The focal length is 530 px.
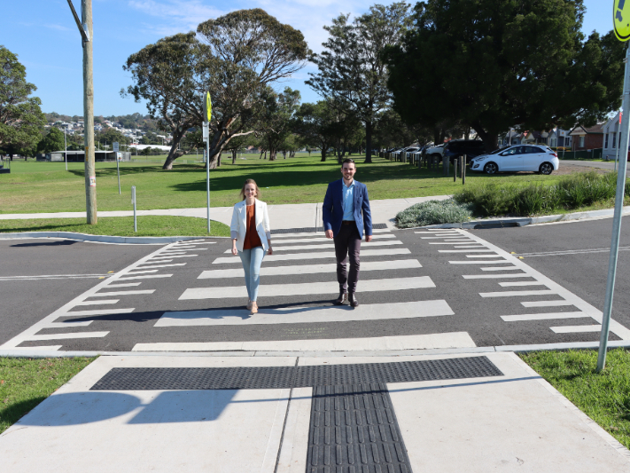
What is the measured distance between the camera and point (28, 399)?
15.0ft

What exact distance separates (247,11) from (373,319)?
50473 millimetres

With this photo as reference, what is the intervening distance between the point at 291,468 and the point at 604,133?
209 ft

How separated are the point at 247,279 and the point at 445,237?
5955mm

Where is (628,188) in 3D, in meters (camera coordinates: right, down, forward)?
(8.99, -1.37, 15.33)

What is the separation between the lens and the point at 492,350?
5.46m

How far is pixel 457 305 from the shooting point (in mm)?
7010

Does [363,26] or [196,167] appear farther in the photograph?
[196,167]

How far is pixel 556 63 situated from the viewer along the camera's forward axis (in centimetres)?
2865

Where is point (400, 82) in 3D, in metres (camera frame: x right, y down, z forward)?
(5.43, -9.84, 34.02)

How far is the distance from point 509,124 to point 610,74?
18.7 ft

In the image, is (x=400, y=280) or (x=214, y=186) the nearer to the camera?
(x=400, y=280)

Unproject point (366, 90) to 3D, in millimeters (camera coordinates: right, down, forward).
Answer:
(5060, -14409, 52488)

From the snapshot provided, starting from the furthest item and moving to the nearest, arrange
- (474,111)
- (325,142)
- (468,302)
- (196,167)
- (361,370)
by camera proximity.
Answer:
1. (325,142)
2. (196,167)
3. (474,111)
4. (468,302)
5. (361,370)

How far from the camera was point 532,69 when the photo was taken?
29.5m

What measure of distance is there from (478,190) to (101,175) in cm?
4383

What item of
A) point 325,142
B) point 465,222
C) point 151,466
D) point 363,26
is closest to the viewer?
point 151,466

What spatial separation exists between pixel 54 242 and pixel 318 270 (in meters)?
7.99

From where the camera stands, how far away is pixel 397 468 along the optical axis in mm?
3380

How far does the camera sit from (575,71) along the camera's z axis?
28.8 metres

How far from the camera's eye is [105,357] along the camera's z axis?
18.6 feet

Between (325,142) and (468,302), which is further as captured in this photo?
(325,142)

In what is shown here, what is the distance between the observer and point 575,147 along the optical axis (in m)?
72.6
